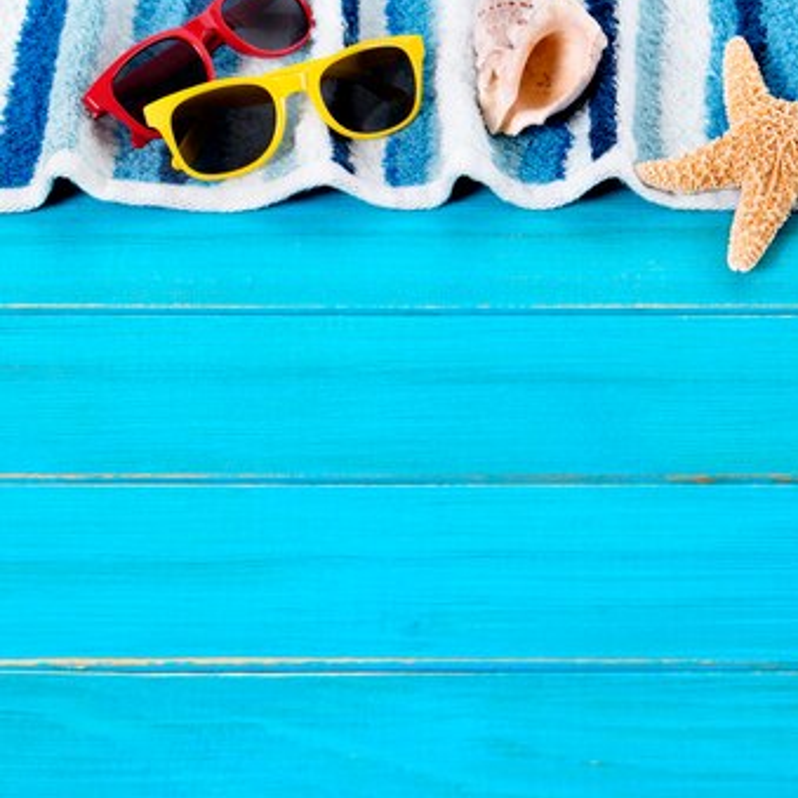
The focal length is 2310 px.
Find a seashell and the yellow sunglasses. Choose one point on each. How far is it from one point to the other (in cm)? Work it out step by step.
Seashell: at (533, 50), depth ≈ 124.6 cm
Yellow sunglasses: at (262, 107), depth ≈ 124.3 cm
Offset in the image plane ≈ 14.9 cm
Depth offset = 124.6 - 124.3 = 0.3 cm
Straight-line distance = √(offset in the image plane² + depth offset²) = √(14.9² + 0.3²) = 14.9 cm
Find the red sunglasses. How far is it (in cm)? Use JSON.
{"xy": [194, 43], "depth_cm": 125.1}
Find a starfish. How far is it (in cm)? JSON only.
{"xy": [782, 156], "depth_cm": 120.7}
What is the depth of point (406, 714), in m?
1.112
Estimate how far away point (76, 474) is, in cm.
116.8
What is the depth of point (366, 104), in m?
1.250
